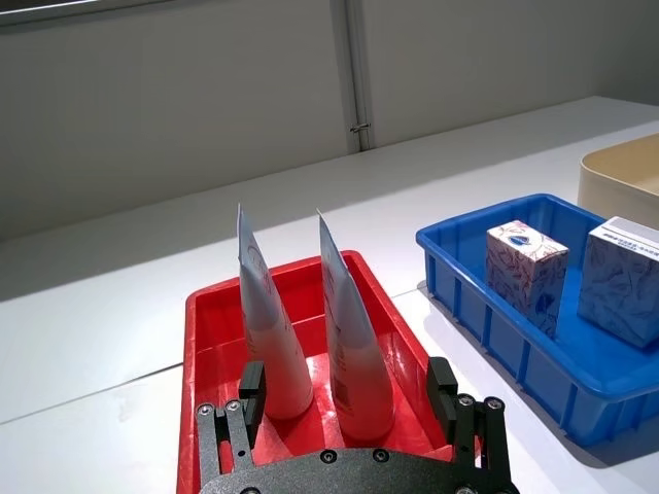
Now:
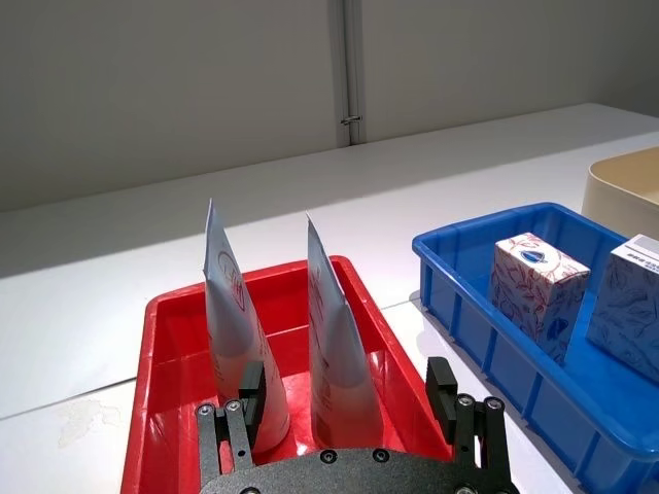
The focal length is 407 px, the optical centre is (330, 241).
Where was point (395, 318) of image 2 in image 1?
[404, 305]
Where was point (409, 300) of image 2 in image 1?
[417, 288]
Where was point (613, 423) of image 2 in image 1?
[583, 374]
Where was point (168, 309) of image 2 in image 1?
[204, 303]
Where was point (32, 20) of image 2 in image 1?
[70, 57]
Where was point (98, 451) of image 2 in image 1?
[152, 424]
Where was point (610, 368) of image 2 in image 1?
[597, 338]
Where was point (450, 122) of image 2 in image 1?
[455, 124]
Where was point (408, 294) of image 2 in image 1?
[416, 283]
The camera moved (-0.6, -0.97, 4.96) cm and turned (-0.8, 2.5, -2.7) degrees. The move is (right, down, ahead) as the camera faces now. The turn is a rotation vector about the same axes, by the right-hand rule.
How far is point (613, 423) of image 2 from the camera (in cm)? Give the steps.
Same point in image 1: (583, 374)
Lens distortion: small
With the camera's turn undone = (583, 374) rotated by (0.8, -2.5, 2.7) degrees = (552, 375)
Shift in x = 552 − 613 = -61 px
Pixels from centre = 552 − 330 = 222 px
Depth = (focal length × move right − pixels from centre × move ahead) ÷ shift = (407 × (-0.6) − 222 × 4.96) ÷ (-61) = (-244.2 − 1101.12) ÷ (-61) = -1345.32 ÷ (-61) = 22.1 cm
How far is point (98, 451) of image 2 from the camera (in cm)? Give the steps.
Same point in image 1: (152, 424)
Lens distortion: small
With the camera's turn undone = (152, 424) rotated by (0.8, -2.5, 2.7) degrees = (123, 412)
Shift in y = 412 − 451 = -39 px
Pixels from centre = 412 − 241 = 171 px
Depth = (focal length × move down − pixels from centre × move ahead) ÷ shift = (407 × (-0.97) − 171 × 4.96) ÷ (-39) = (-394.79 − 848.16) ÷ (-39) = -1242.95 ÷ (-39) = 31.9 cm
